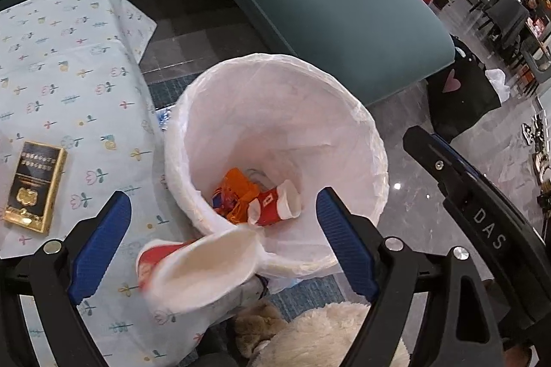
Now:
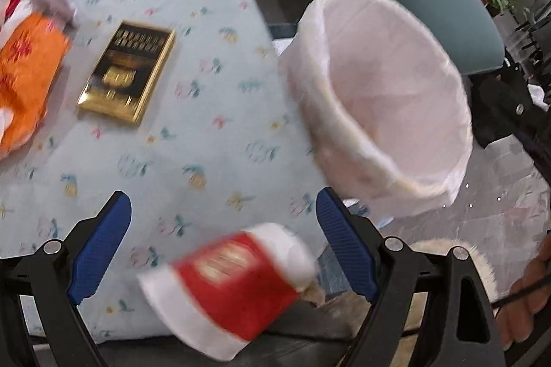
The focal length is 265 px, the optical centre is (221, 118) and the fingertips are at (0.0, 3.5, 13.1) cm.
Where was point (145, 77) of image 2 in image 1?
[45, 195]
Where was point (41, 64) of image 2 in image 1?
out of view
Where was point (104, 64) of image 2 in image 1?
[16, 185]
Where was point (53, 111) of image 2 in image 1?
out of view
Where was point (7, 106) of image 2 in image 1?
out of view
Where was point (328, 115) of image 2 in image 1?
[190, 218]
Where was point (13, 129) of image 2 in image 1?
out of view
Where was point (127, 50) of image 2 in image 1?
[30, 171]
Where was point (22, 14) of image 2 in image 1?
out of view
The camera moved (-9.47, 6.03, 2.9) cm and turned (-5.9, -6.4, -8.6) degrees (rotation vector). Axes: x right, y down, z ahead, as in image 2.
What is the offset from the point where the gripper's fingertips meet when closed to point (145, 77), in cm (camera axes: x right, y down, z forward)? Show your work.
In image 1: (45, 195)
Lens distortion: too large to triangulate
Depth ≈ 20.0 cm
Right of the camera ≈ -6.0 cm
Down from the camera ≈ -3.2 cm
Offset = (right, down, depth) − fingertips = (-6.0, -3.2, 20.0) − (0.0, 3.5, 13.1) = (-6.0, -6.7, 6.9) cm
Would closing now pinch that exact spot? no
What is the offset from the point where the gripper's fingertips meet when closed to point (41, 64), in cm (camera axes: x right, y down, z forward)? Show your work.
In image 1: out of view, so can't triangulate
Depth ≈ 16.8 cm
Right of the camera ≈ -14.1 cm
Down from the camera ≈ -4.2 cm
Offset = (right, down, depth) − fingertips = (-14.1, -4.2, 16.8) − (0.0, 3.5, 13.1) = (-14.1, -7.7, 3.7) cm
Would closing now pinch that exact spot? no
